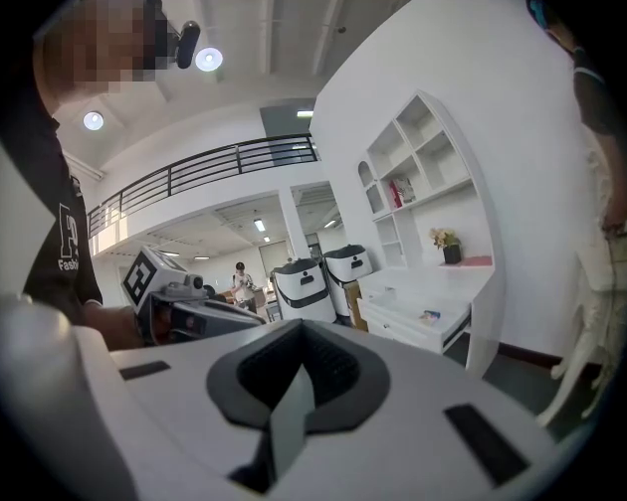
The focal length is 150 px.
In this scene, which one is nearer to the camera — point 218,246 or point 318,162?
point 318,162

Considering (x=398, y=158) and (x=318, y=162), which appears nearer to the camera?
(x=398, y=158)

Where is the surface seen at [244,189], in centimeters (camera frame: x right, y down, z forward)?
(-116.0, -103.2, 228.2)

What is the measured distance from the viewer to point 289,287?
5.263ft

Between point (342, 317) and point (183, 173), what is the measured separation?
374.8cm

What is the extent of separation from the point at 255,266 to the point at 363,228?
4.587 metres

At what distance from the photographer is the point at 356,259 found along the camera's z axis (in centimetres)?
180.9

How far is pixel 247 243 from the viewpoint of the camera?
205.98 inches

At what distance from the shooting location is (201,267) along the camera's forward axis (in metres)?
4.920

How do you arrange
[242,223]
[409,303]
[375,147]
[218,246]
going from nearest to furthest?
1. [409,303]
2. [375,147]
3. [242,223]
4. [218,246]

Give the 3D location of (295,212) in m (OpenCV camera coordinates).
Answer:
(-0.309, -0.647, 2.475)

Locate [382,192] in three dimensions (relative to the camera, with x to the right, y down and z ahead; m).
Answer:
(0.611, -0.508, 1.213)

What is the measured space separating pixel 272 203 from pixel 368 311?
3.143 m

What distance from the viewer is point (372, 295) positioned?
1.198 meters

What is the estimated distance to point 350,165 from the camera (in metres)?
1.895

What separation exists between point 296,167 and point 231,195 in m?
1.251

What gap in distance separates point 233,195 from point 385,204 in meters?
2.271

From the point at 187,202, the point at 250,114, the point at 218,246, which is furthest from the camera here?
the point at 218,246

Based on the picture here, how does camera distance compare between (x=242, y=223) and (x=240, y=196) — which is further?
(x=242, y=223)

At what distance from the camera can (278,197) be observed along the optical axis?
10.239 feet

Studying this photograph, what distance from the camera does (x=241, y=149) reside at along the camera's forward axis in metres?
2.485

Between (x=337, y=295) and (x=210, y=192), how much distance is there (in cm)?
257.5

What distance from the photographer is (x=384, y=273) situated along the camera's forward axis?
129.8 centimetres
